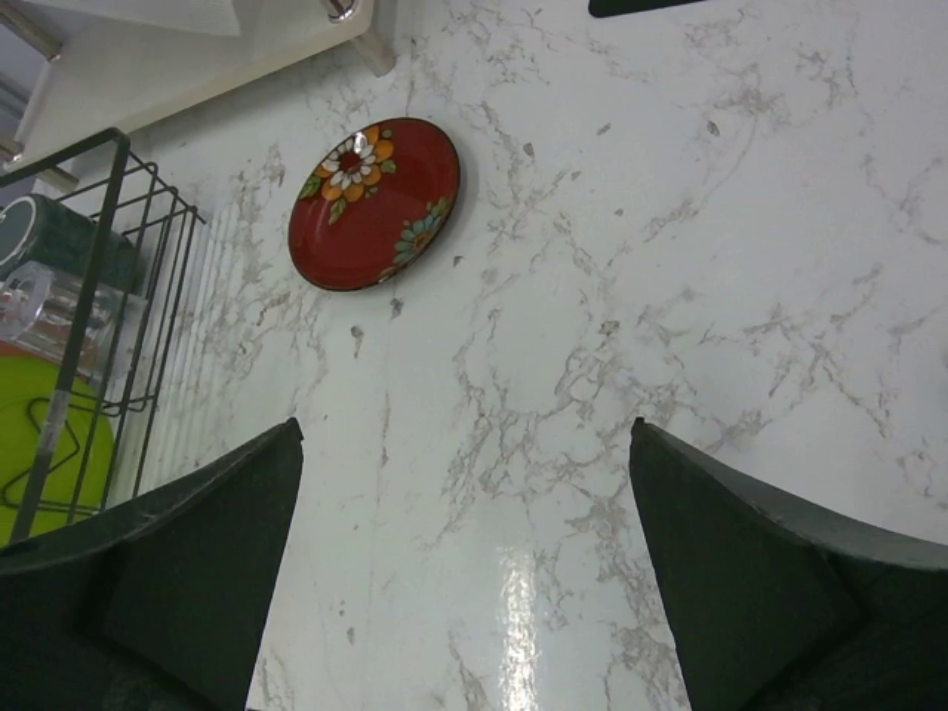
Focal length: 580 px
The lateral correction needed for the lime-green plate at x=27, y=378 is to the left.
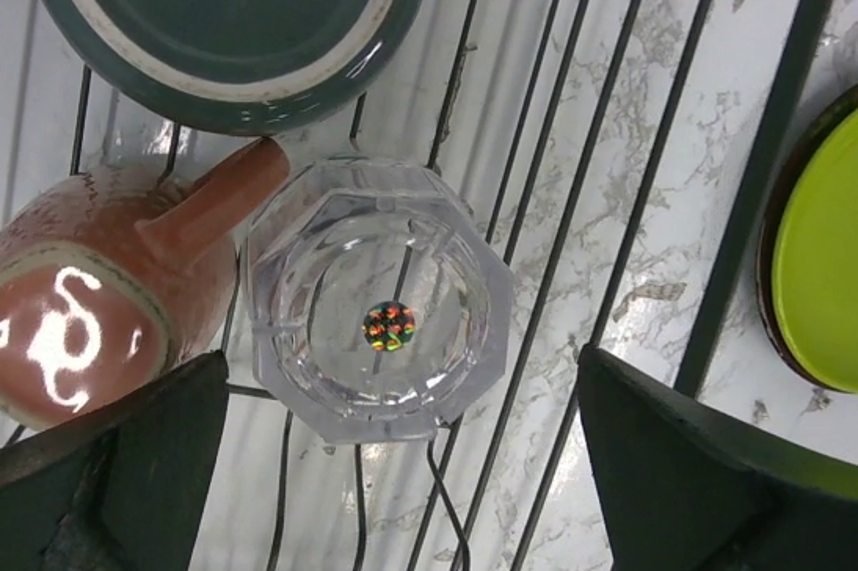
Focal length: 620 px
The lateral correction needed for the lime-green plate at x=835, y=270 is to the right.
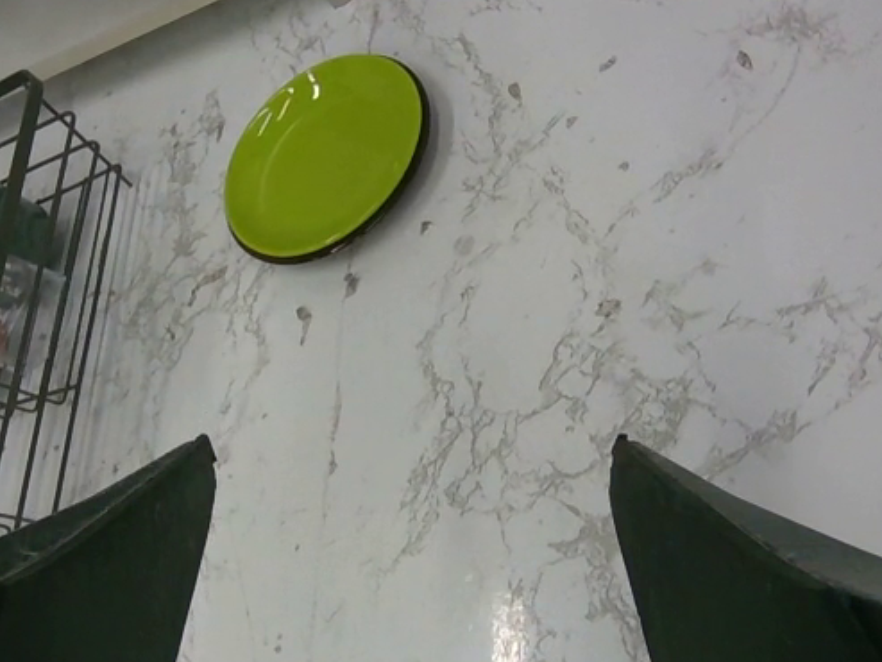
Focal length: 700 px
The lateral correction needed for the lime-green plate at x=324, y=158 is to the left.
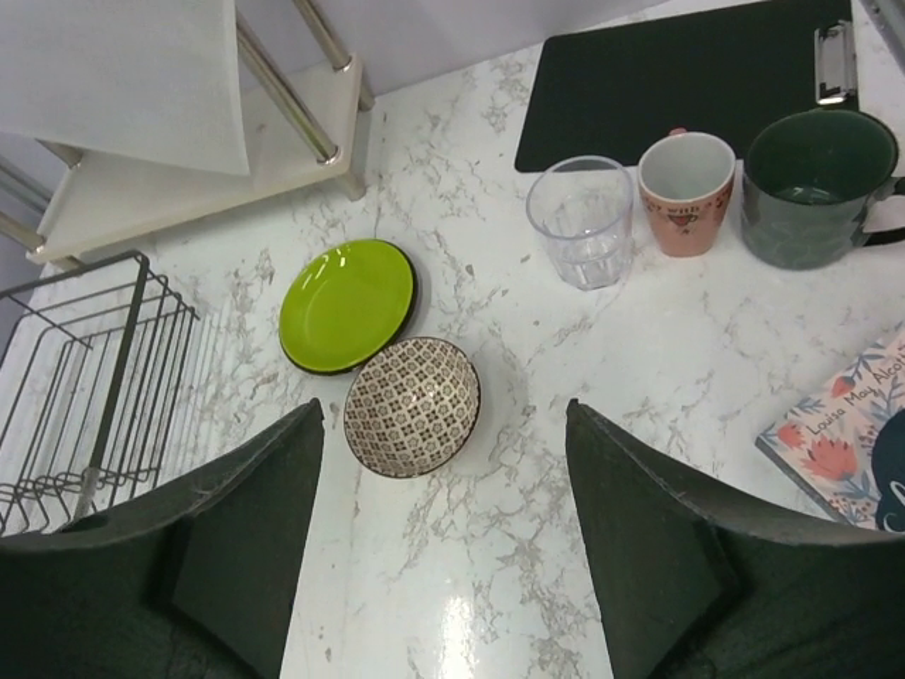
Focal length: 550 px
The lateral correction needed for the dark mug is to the right.
